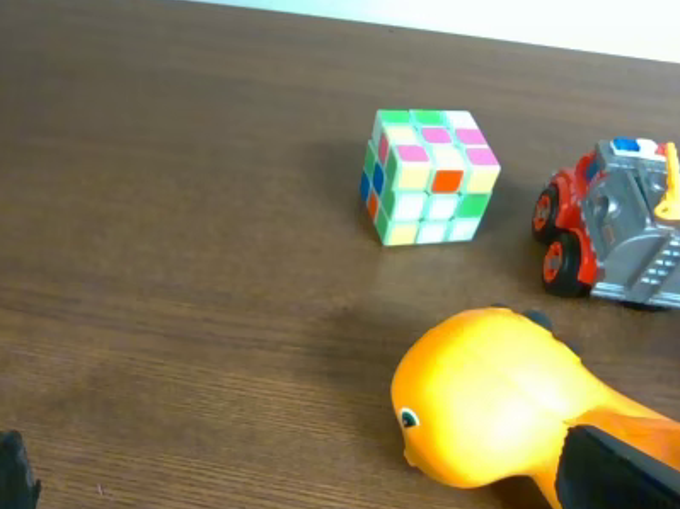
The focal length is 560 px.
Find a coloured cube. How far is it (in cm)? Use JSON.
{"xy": [430, 159], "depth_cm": 28.9}
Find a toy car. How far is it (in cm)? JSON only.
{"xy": [624, 225], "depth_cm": 26.3}
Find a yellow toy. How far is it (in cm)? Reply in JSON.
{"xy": [495, 388], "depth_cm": 19.2}
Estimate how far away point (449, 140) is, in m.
0.303
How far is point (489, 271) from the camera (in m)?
0.312
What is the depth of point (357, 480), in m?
0.222
